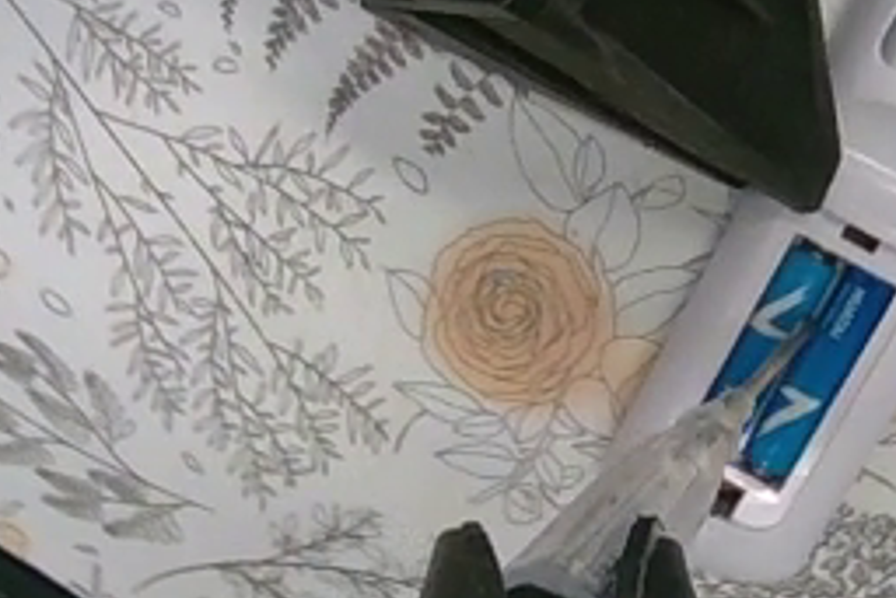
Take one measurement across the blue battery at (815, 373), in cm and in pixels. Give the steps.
Actual size ~ 4.3 cm
Edge pixels: (756, 472), (874, 277)
Size in pixels = sqrt((874 - 756)**2 + (472 - 277)**2) = 228 px
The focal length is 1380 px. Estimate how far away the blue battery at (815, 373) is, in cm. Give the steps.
Depth = focal length * actual size / size in pixels = 1380 * 4.3 / 228 = 26.0 cm
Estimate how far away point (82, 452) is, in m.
0.316
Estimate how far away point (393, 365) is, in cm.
29.6
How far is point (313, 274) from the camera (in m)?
0.295
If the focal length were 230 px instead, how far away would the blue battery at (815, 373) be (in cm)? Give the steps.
Depth = focal length * actual size / size in pixels = 230 * 4.3 / 228 = 4.3 cm
